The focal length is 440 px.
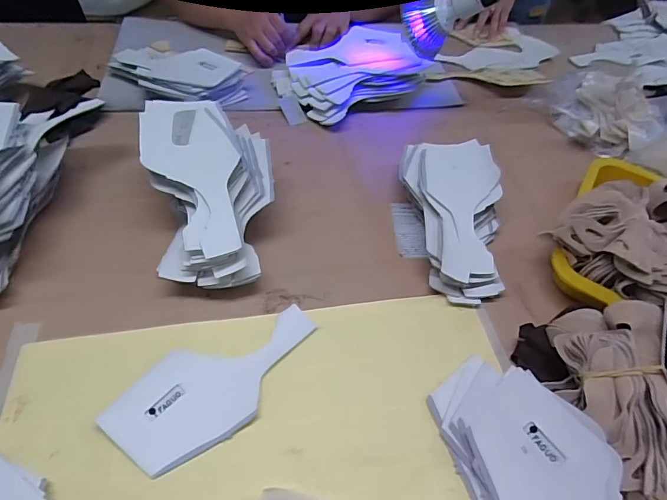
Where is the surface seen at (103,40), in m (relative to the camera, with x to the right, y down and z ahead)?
(-0.399, -0.363, 0.758)

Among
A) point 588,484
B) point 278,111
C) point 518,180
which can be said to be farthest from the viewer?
point 278,111

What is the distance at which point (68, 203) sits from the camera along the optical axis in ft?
1.679

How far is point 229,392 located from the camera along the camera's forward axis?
384mm

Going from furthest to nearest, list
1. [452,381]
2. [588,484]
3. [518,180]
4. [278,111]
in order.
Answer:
[278,111], [518,180], [452,381], [588,484]

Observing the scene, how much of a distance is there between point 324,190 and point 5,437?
15.39 inches

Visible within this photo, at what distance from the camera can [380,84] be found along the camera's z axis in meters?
0.660

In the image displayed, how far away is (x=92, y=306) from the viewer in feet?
1.471

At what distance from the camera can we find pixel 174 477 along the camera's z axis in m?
0.339

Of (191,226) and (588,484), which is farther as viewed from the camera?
(191,226)

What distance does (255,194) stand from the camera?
1.532ft

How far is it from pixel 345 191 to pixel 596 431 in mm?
354

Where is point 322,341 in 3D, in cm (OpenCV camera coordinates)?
(-1.1, 8.9, 42.4)

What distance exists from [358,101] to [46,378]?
525mm

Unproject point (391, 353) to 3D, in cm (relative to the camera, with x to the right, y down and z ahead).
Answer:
(5.6, 10.0, 42.0)

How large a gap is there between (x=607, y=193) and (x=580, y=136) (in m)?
0.247

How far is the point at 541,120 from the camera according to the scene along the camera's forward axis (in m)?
0.695

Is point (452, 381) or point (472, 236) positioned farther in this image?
point (472, 236)

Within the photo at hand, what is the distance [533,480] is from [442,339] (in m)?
0.140

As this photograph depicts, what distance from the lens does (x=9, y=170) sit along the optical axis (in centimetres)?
43.3

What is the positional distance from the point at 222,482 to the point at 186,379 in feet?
0.306

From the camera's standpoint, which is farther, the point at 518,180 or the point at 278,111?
the point at 278,111

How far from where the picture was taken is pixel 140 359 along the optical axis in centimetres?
39.5
